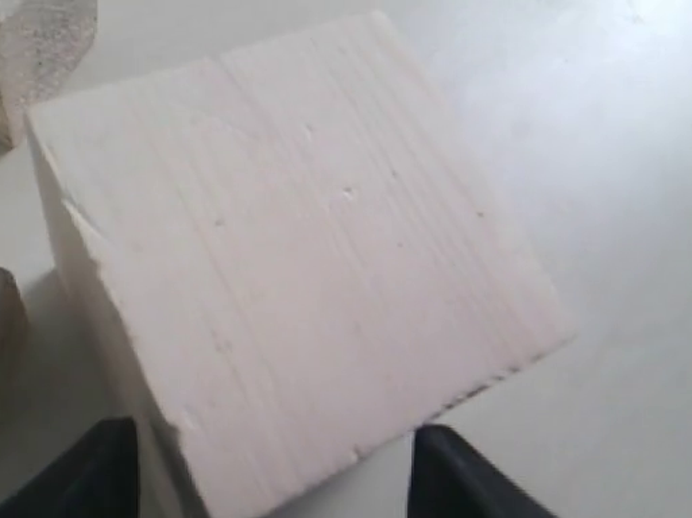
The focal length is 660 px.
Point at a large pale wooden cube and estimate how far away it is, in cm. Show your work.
Position in the image: (298, 273)
Opposite edges: (208, 58), (380, 444)
Size in the image = √((380 − 208)² + (444 − 58)²) = 423 px
Real size ≈ 7.6 cm
Depth = focal length × real size ÷ size in the image = 660 × 7.6 ÷ 423 = 11.9 cm
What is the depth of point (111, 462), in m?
0.100
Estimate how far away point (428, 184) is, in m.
0.127
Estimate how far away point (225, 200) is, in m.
0.115
